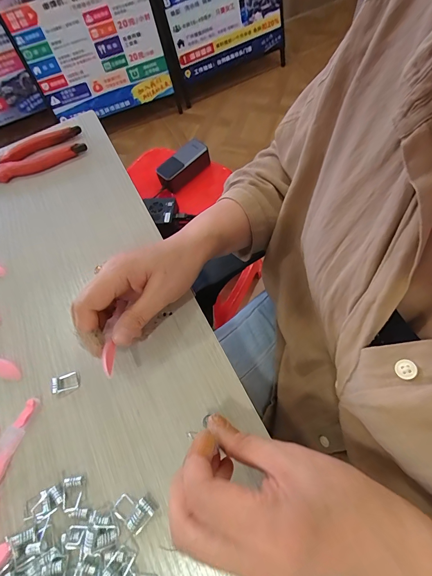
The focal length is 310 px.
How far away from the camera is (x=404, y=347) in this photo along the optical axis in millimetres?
186

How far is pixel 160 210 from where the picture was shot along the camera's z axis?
0.65 m

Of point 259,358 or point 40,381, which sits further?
point 259,358

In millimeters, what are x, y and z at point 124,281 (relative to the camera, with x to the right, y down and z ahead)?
(-71, -5, 240)

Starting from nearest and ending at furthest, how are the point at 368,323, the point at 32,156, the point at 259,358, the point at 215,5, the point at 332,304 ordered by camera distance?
the point at 368,323 → the point at 332,304 → the point at 259,358 → the point at 32,156 → the point at 215,5

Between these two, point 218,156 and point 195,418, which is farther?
point 218,156

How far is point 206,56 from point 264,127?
514 millimetres

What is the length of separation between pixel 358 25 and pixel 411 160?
4.83 inches

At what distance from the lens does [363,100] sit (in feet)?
0.70

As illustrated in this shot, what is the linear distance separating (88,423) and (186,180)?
0.60 m

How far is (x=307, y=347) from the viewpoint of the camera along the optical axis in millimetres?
338

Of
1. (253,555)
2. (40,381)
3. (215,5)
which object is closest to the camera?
(253,555)

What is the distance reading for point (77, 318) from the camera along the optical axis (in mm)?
234

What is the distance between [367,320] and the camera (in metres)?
0.20

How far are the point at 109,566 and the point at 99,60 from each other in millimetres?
1835

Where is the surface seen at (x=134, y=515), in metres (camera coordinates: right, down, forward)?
(-0.060, 0.167, 0.227)

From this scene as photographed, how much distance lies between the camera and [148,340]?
0.29 metres

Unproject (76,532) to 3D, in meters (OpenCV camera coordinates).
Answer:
(-0.101, 0.178, 0.225)

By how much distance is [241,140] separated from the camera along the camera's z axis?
4.926ft

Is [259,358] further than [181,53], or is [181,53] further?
[181,53]

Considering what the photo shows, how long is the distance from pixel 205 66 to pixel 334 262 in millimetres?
1826

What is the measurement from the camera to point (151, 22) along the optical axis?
4.814 ft

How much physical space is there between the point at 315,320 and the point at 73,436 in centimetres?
25.9
